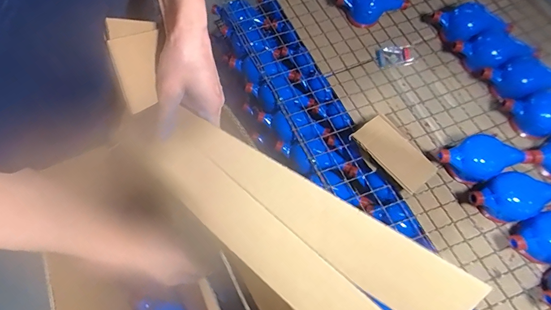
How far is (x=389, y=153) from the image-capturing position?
70.0 centimetres

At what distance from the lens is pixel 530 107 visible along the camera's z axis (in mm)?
744

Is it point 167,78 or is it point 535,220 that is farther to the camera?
point 535,220

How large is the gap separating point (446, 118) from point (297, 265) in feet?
1.903

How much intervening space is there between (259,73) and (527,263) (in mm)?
618

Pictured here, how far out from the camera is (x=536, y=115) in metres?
0.740

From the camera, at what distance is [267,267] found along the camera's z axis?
0.388 meters

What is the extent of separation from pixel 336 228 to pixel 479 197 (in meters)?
0.433

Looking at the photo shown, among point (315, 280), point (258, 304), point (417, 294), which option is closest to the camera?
point (417, 294)

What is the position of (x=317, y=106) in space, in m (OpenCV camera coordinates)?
(0.092, -0.109, 0.808)

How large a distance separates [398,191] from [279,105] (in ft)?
0.990

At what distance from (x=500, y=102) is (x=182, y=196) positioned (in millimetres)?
702

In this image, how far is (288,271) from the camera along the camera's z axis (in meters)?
0.380

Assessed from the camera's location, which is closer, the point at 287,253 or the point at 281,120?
the point at 287,253

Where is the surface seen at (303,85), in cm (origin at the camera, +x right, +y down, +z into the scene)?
(6.1, -16.1, 82.8)

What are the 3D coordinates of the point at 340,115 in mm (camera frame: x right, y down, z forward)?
(137, -87, 790)

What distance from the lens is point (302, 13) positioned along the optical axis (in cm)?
89.2

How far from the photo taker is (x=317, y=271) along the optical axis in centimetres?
36.7

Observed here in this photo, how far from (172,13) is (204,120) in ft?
0.381

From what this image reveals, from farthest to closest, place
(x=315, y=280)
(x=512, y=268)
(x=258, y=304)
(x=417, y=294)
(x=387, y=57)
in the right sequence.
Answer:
(x=387, y=57), (x=512, y=268), (x=258, y=304), (x=315, y=280), (x=417, y=294)

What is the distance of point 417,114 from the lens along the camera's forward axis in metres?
0.801

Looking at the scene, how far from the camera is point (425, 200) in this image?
0.725m
